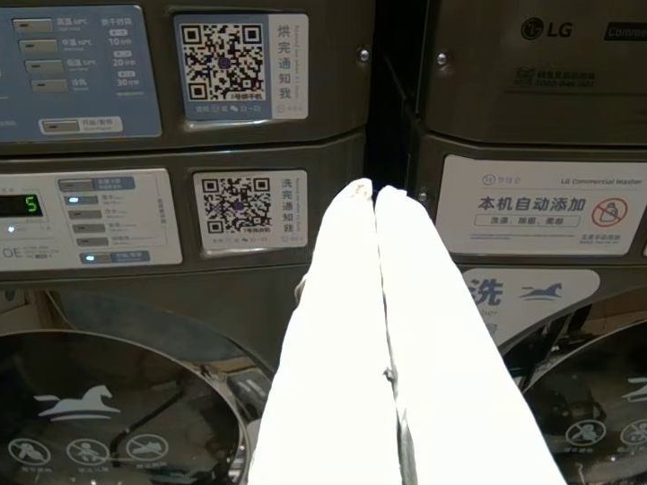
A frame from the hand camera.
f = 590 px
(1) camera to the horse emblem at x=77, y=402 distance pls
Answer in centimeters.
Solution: Roughly 71.7 centimeters.
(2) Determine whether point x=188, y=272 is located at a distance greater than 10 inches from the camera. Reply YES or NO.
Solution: YES.
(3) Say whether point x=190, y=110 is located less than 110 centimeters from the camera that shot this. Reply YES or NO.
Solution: YES.
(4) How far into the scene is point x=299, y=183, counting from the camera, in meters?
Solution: Roughly 0.538 meters.
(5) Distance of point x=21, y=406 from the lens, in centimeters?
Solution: Roughly 71.8 centimeters.
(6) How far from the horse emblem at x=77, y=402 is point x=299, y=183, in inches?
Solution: Roughly 16.3 inches.
